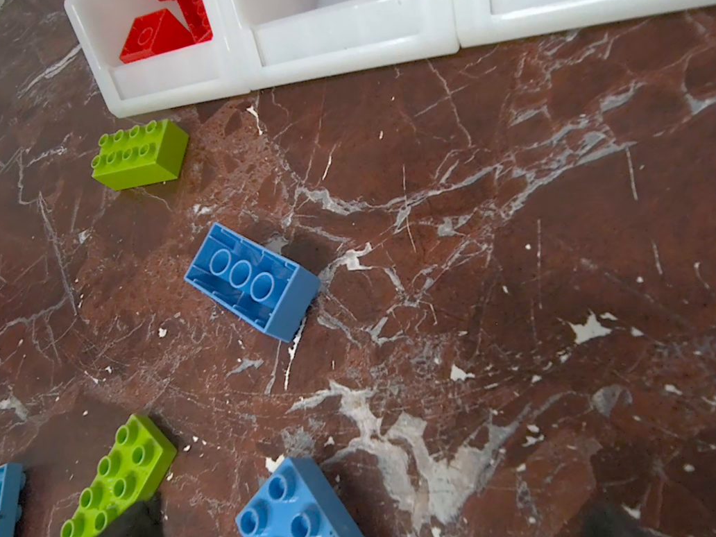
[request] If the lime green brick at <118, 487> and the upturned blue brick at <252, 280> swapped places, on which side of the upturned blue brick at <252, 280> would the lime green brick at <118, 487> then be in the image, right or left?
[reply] right
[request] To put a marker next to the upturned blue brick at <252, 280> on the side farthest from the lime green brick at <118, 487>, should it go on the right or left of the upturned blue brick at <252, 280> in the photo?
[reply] right
